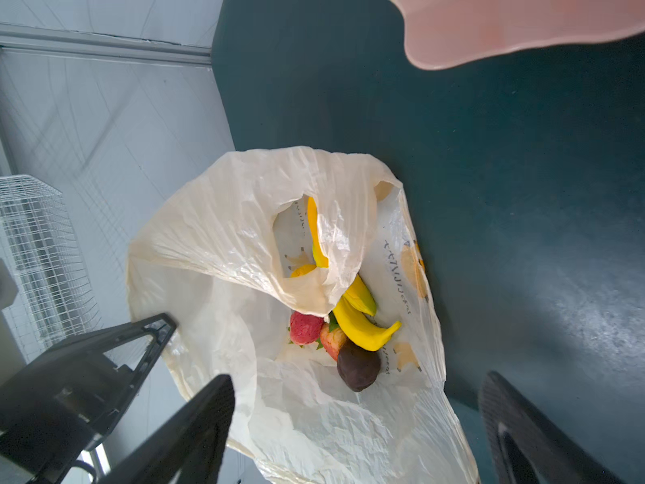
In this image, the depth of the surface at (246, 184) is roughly 241 mm.
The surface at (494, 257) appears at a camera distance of 200 mm.
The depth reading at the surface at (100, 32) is 575 mm.
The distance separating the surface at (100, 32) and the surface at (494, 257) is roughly 786 mm.
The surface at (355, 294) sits 347 mm from the camera.
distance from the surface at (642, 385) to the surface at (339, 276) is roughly 207 mm
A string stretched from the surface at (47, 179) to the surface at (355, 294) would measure 612 mm.
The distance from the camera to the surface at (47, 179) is 560 mm.
